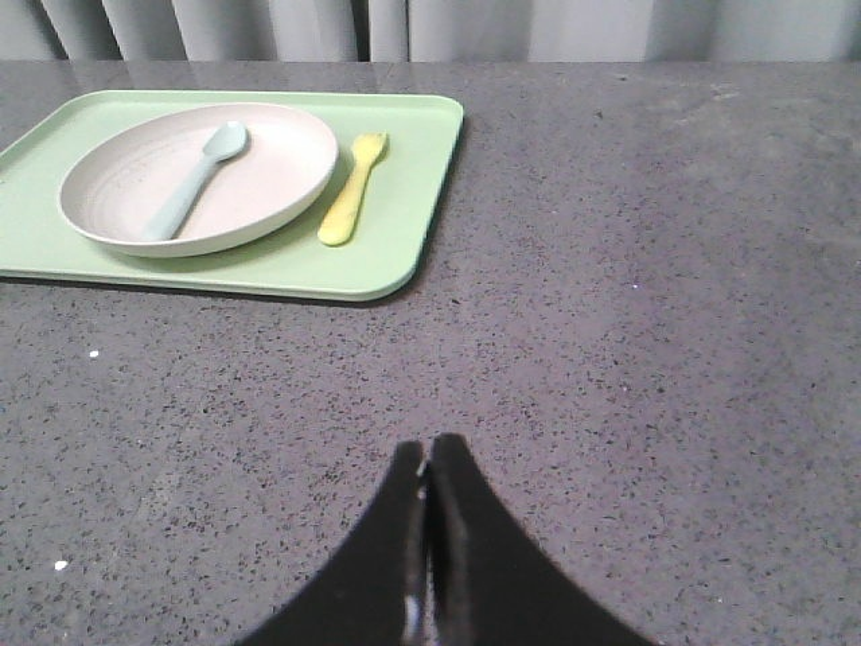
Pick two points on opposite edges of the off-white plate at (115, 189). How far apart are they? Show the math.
True size ≈ 19.1 cm
Opposite edges: (62, 211), (337, 150)
Size in the image = √((337 − 62)² + (211 − 150)²) = 282 px
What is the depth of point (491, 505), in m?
0.089
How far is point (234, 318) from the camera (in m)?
0.397
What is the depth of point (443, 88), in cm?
62.0
